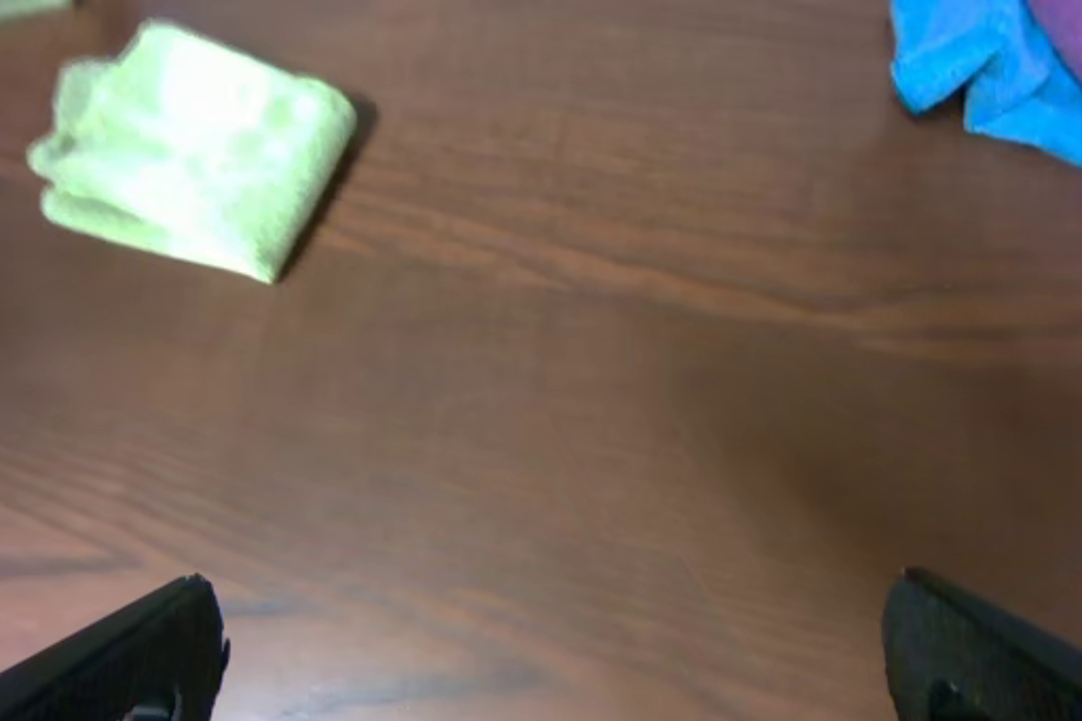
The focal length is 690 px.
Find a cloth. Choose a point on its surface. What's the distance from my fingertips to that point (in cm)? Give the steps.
Where the fingertips would meet: pixel (537, 629), depth: about 9.5 cm
Cloth: pixel (187, 157), depth: about 35.7 cm
Forward = object depth - fingertip depth = 35.7 - 9.5 = 26.2 cm
Right of the fingertips: about -18.4 cm
Down from the fingertips: about -15.0 cm
Distance = sqrt(forward^2 + right^2 + down^2) = sqrt(26.2^2 + (-18.4)^2 + (-15.0)^2) = 35.4 cm
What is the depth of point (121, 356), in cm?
35.7
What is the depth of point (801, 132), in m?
0.377
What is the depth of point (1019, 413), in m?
0.308
